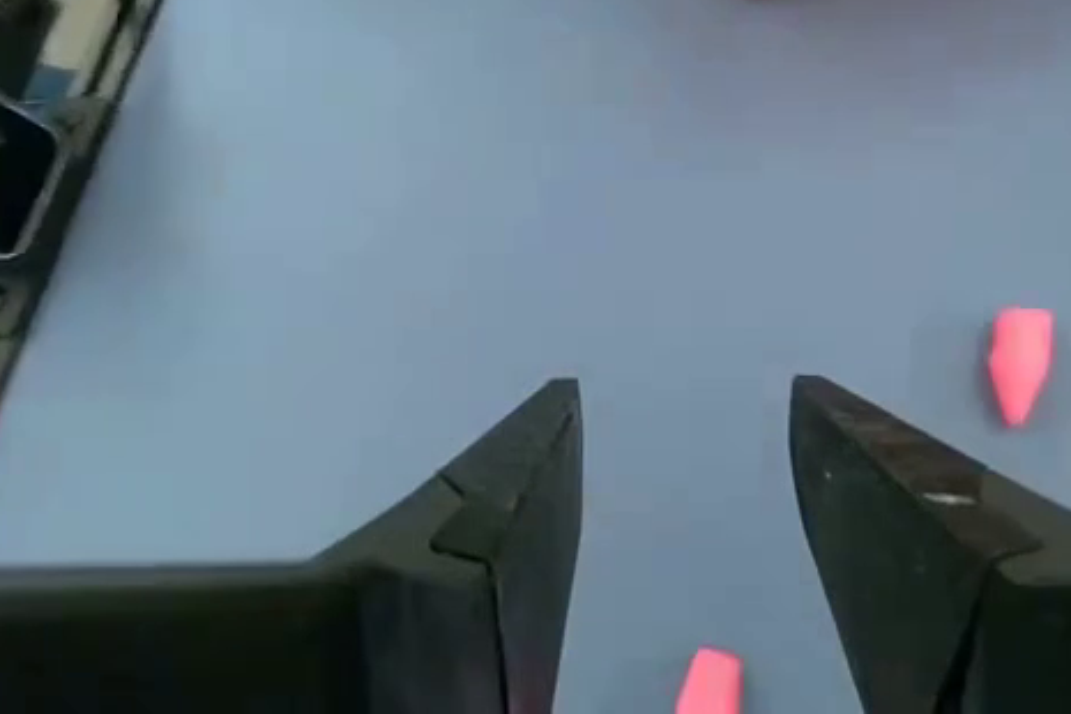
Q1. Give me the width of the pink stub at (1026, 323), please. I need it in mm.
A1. About 13 millimetres

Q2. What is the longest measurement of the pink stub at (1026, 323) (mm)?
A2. About 25 millimetres

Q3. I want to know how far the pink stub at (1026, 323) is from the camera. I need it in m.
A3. About 0.164 metres

